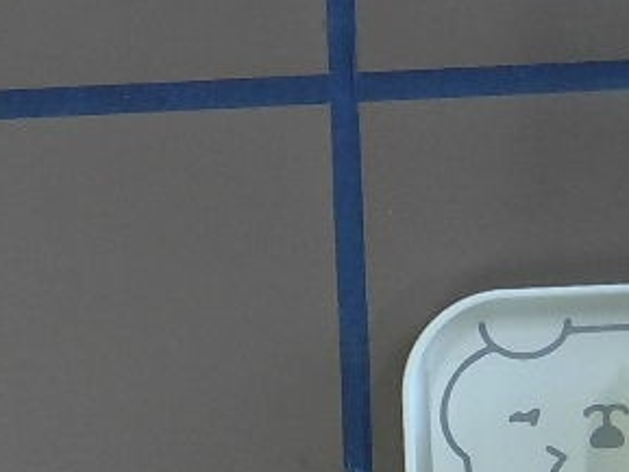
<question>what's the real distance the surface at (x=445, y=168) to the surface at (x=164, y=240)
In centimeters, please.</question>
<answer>9.9</answer>
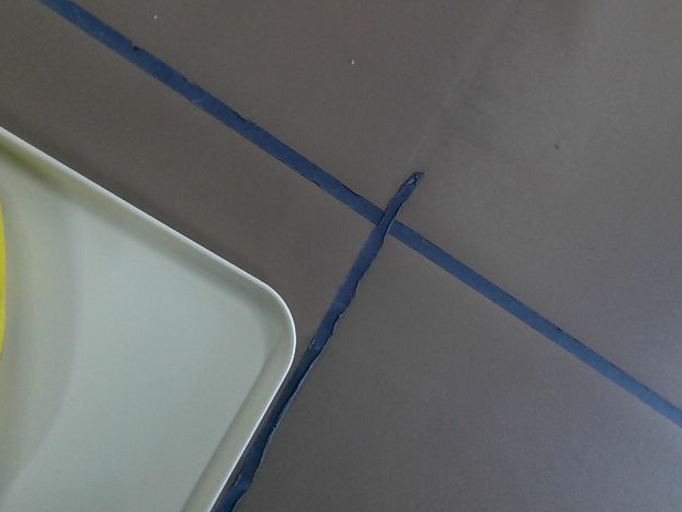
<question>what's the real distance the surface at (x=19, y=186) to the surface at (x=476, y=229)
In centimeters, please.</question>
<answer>25.3</answer>
